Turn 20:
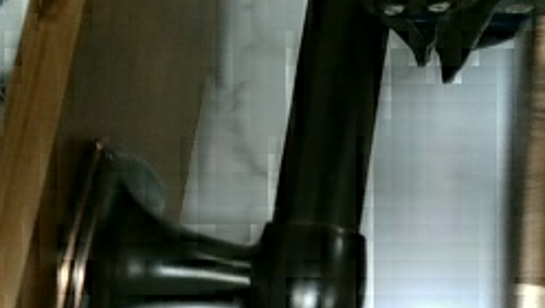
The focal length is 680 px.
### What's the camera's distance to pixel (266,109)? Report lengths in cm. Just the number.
24.0

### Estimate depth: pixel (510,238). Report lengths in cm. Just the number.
22.0

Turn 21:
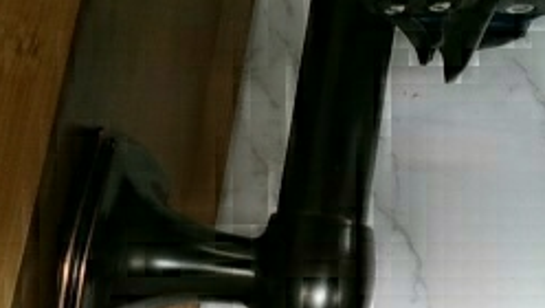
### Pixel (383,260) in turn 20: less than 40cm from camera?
Yes.

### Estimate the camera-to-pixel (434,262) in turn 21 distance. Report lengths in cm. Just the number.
21.6

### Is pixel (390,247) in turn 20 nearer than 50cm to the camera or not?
Yes.

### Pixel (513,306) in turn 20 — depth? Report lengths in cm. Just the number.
21.5

